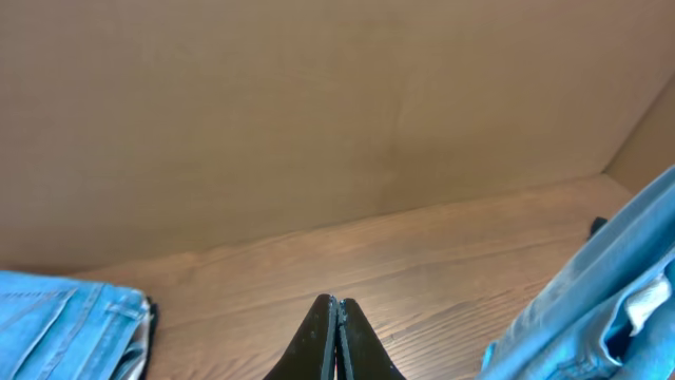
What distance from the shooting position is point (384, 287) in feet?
2.23

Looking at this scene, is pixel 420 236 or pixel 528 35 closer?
pixel 528 35

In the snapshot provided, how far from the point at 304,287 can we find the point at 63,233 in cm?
44.5

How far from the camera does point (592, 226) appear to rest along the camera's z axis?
81.3cm

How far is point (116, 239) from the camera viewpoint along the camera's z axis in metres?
0.65

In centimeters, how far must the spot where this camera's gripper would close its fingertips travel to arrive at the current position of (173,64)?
46.9

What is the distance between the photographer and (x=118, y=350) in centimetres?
45.8

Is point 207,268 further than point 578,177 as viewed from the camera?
No

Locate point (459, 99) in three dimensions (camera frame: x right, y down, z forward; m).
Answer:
(0.225, -0.170, 0.640)

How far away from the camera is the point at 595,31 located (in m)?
0.62

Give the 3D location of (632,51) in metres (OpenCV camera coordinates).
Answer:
(0.581, -0.276, 0.672)

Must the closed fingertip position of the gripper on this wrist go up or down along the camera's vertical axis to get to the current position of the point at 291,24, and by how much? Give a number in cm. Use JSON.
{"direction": "up", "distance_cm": 25.9}

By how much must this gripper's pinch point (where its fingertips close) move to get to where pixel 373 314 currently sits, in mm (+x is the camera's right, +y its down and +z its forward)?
(66, 196, 544)

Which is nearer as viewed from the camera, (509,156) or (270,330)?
(270,330)

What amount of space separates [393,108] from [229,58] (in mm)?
288

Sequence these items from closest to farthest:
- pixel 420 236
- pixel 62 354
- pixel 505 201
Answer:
pixel 62 354 < pixel 420 236 < pixel 505 201

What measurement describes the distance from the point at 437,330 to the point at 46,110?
2.273 ft

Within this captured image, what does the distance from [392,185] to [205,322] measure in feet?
1.52

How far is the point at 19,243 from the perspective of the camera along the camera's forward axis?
0.60 meters

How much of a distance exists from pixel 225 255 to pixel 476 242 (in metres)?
0.55

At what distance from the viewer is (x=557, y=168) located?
889 millimetres

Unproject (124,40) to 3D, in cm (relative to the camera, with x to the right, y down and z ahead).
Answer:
(-26.5, -18.6, 42.1)

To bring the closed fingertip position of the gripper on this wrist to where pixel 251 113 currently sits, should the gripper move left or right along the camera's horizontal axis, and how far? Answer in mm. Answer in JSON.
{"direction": "left", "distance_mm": 137}

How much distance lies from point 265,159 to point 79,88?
27.9cm

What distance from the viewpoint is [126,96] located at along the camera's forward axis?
46.8cm

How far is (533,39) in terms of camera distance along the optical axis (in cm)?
59.1

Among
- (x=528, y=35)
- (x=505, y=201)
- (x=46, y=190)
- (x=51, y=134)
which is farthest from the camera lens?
(x=505, y=201)
